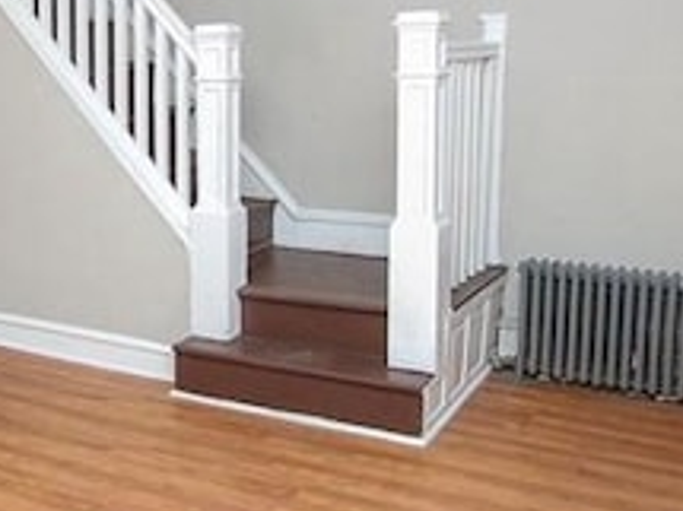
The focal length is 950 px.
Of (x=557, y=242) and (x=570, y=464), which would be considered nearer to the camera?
(x=570, y=464)

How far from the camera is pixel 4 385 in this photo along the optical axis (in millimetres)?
3840

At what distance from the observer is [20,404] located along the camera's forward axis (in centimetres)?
365

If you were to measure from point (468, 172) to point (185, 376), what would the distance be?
1.40m

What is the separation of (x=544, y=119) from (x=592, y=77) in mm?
242

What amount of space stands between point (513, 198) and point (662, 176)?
0.56 meters

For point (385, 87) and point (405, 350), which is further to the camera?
point (385, 87)

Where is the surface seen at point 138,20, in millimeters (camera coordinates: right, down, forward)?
(-838, -980, 3817)

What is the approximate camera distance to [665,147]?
4.15m

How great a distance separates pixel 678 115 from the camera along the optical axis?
4.11 meters

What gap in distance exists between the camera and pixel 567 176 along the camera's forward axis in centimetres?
430

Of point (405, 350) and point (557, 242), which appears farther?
point (557, 242)

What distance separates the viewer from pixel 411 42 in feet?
11.2

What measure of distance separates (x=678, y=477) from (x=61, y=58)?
9.07 feet

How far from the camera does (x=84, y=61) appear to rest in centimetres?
398

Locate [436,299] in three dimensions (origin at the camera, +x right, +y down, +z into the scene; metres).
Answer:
(0.30, 0.15, 3.61)

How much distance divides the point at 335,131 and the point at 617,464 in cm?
193

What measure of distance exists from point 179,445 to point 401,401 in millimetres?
789

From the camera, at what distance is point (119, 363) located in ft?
13.5

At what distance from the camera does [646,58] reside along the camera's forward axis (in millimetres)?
4111

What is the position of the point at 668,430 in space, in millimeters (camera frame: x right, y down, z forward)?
(1098, 604, 3893)
